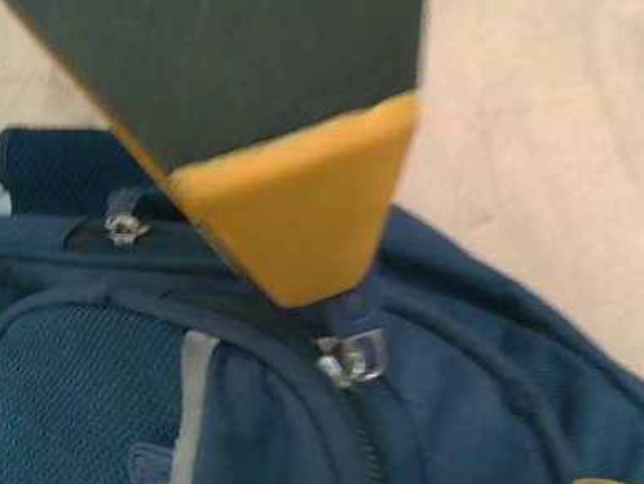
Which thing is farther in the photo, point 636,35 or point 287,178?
point 636,35

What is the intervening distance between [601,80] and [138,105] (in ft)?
0.715

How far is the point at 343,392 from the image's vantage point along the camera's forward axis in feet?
0.443

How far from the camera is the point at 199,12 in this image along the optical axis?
0.243ft

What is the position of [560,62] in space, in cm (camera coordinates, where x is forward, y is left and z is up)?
(25.6, -9.6, 7.2)

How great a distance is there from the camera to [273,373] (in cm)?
14.1

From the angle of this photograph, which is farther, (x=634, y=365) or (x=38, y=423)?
(x=634, y=365)

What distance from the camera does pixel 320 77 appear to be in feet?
0.273

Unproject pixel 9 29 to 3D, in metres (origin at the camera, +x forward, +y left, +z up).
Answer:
(0.426, 0.195, 0.133)

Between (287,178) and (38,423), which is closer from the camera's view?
(287,178)

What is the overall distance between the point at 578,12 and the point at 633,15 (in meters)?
0.021

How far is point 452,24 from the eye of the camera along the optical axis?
0.937ft

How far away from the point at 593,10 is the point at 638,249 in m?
0.106

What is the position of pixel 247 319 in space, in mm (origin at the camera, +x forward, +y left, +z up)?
(152, 17, -18)

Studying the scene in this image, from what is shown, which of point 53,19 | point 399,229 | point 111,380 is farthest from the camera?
point 399,229

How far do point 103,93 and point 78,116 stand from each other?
1.027ft

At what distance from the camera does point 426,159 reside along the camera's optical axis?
0.871ft

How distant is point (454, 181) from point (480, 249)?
0.032 meters

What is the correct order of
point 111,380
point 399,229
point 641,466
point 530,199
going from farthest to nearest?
point 530,199 → point 399,229 → point 111,380 → point 641,466

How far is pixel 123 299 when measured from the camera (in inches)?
6.64

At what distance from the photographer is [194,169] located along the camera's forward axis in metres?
0.084

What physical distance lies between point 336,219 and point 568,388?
0.088 meters

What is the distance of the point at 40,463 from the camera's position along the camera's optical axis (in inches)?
6.49
